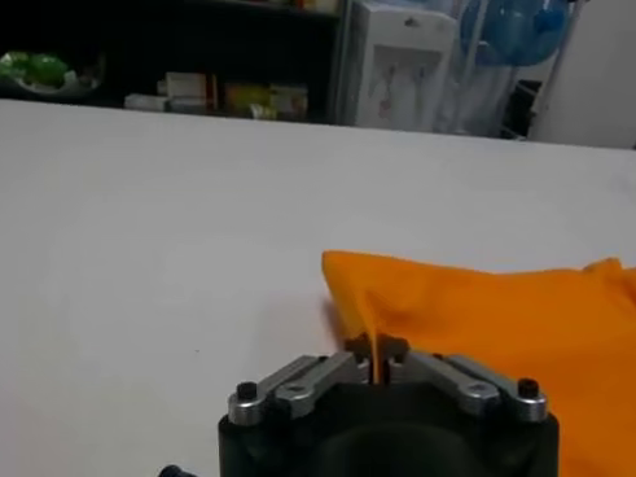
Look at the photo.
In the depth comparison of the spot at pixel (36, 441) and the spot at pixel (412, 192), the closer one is the spot at pixel (36, 441).
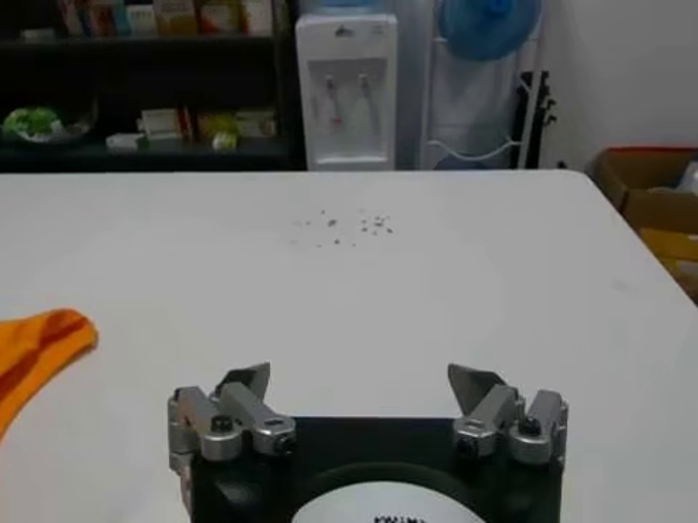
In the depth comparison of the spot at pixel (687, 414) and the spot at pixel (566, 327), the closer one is the spot at pixel (687, 414).
